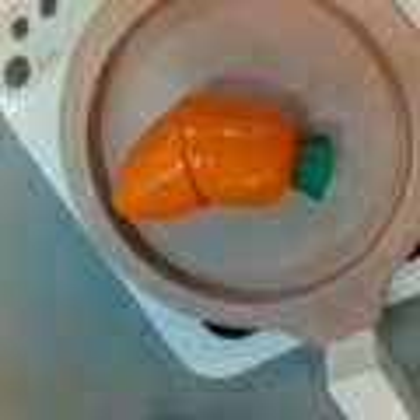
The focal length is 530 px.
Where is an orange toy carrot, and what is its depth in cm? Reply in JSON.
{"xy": [204, 152], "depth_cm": 15.7}
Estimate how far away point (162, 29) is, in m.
0.180
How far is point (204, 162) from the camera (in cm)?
15.8
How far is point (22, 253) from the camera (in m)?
0.272
